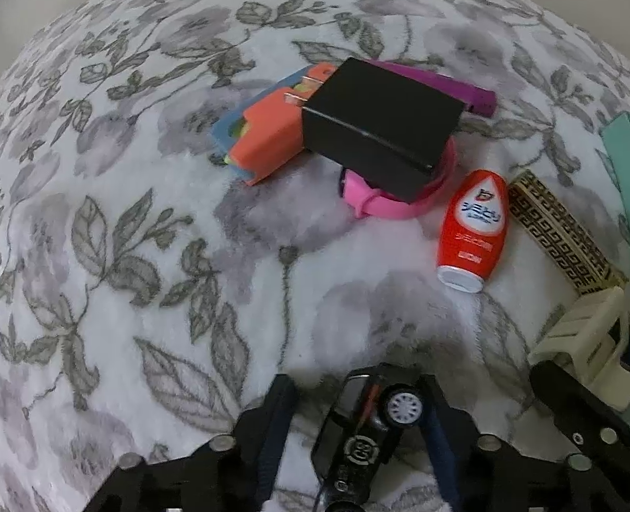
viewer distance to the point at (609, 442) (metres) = 0.06
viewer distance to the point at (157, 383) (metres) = 0.12
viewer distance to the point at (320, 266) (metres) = 0.13
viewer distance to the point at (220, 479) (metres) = 0.06
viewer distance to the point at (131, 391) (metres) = 0.12
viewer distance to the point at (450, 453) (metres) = 0.07
